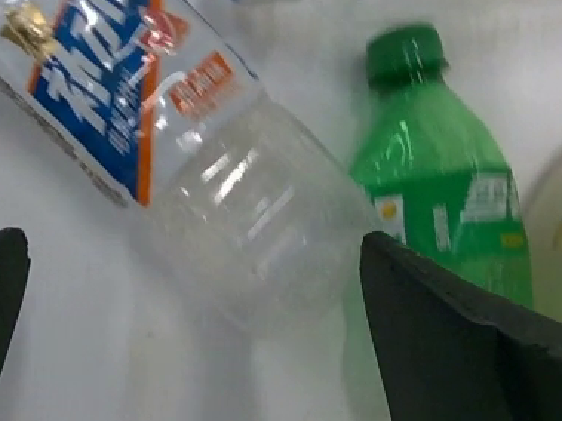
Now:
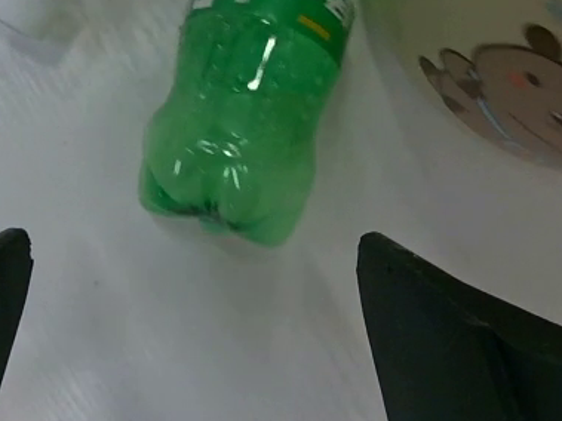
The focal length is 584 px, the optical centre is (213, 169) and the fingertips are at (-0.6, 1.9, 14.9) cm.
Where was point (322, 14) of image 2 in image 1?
[514, 229]
